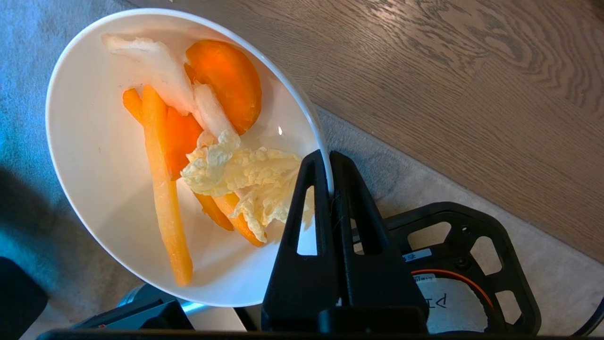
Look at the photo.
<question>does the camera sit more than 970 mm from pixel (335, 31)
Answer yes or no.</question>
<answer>No.</answer>
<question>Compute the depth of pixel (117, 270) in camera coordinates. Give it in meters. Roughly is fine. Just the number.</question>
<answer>0.95</answer>
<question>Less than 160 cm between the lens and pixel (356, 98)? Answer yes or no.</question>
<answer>Yes.</answer>
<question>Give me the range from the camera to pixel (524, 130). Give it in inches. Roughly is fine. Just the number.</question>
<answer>26</answer>
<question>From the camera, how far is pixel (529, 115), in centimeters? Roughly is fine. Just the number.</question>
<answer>66</answer>
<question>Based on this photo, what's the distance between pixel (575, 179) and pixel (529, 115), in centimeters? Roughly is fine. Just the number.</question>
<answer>20</answer>
